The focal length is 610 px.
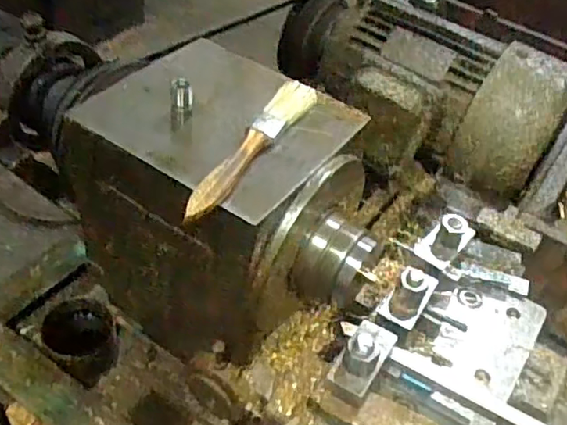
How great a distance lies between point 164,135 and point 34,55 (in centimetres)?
17.3

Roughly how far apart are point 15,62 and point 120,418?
13.89 inches

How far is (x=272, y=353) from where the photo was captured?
519mm

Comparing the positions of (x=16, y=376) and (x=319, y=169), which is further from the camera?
(x=16, y=376)

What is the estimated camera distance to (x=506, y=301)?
48.9 cm

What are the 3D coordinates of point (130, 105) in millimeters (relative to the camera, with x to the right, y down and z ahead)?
(-114, -81, 455)

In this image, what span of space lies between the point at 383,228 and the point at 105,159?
380 millimetres

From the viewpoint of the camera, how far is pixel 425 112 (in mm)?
662

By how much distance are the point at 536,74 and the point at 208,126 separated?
39.3 cm

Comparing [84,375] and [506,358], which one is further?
[84,375]

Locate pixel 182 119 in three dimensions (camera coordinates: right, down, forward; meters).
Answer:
(-0.075, -0.070, 0.453)

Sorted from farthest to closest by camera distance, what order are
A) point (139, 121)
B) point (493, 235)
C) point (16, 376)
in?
point (16, 376) > point (493, 235) > point (139, 121)

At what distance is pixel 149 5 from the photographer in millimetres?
2605

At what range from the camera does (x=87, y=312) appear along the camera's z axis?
680 mm

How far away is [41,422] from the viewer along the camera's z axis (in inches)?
23.34

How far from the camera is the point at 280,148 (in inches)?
17.11

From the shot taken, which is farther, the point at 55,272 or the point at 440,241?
the point at 55,272

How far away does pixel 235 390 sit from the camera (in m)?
0.488

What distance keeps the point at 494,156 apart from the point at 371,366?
373 mm

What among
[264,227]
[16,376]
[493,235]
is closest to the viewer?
[264,227]

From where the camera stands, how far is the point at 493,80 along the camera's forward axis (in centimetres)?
66.8

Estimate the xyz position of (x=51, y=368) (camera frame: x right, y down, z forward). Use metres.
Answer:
(-0.243, 0.163, 0.633)

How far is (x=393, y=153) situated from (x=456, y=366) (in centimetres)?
30.5
